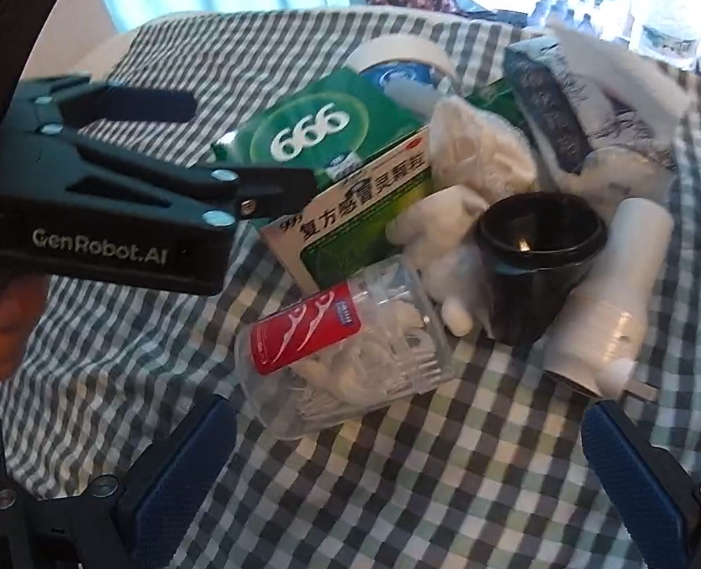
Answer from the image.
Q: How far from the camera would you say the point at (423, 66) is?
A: ~23.0 cm
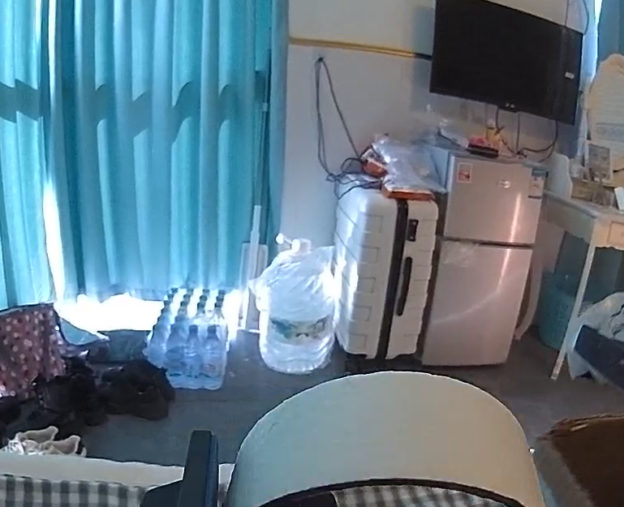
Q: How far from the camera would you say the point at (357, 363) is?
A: ~178.4 cm
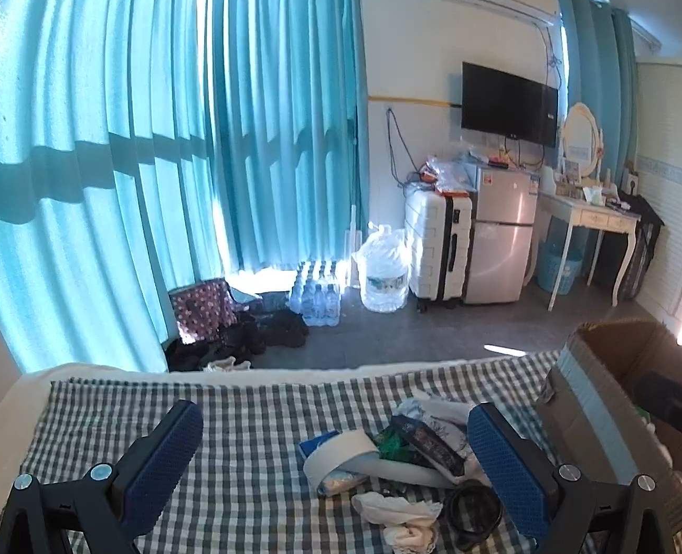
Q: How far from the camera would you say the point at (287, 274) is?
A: ~212.8 cm
